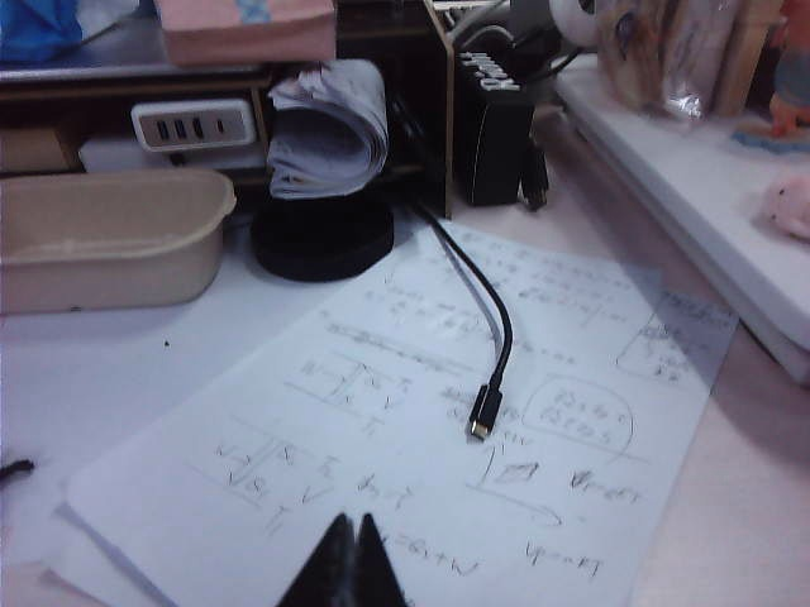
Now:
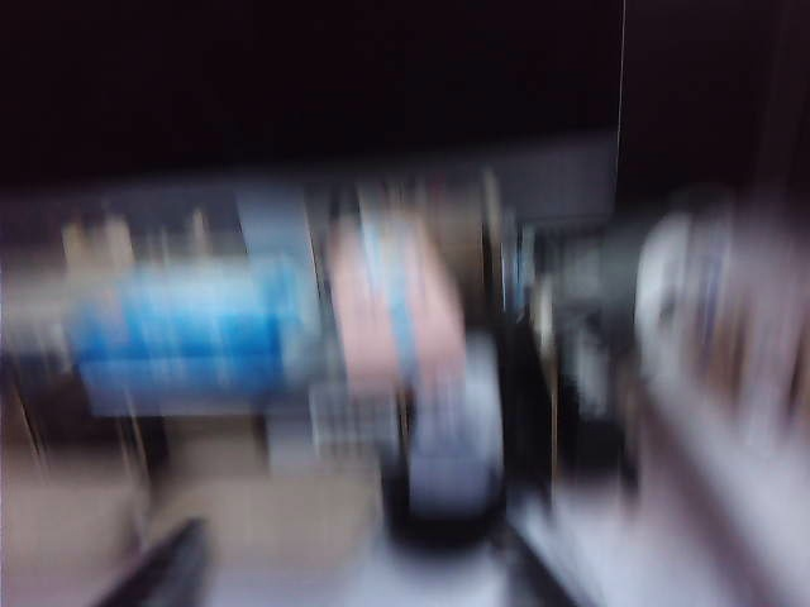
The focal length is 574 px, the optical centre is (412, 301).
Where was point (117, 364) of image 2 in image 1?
out of view
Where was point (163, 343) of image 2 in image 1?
out of view
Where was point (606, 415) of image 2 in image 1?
[507, 92]
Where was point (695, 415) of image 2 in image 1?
[604, 100]
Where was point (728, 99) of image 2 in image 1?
out of view
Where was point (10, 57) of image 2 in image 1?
out of view
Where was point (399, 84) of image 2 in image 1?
out of view
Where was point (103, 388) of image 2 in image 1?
out of view
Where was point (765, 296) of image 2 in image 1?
out of view
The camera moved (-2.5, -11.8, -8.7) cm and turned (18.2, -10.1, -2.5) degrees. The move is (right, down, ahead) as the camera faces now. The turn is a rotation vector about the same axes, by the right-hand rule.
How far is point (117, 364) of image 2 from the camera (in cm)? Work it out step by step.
Same point in image 1: out of view, so can't triangulate
Depth by eye: about 54.0 cm
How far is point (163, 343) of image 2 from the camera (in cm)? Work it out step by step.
Same point in image 1: out of view, so can't triangulate
Depth by eye: about 54.8 cm
